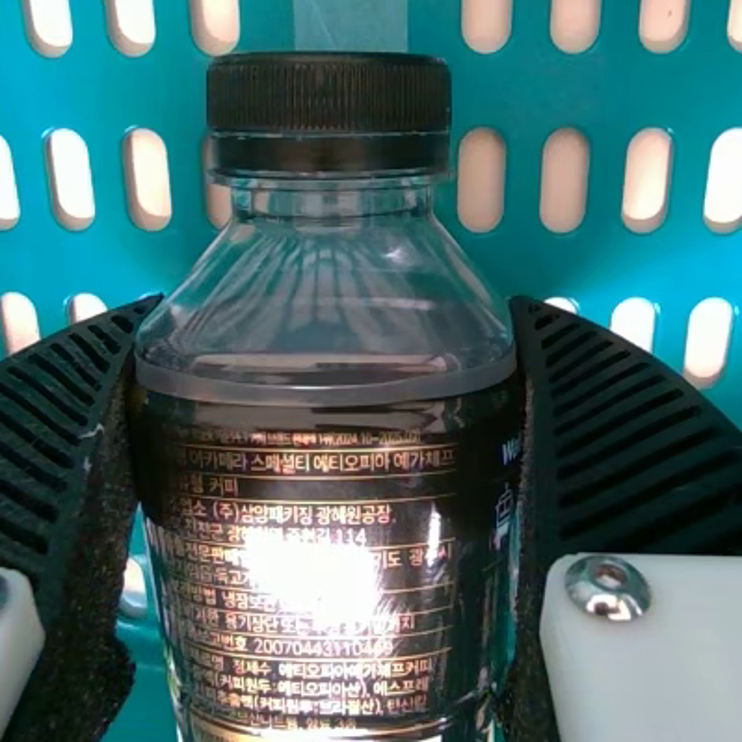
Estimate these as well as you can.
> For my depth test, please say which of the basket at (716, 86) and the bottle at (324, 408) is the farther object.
In terms of distance to the camera, between the basket at (716, 86) and the bottle at (324, 408) the larger belongs to the basket.
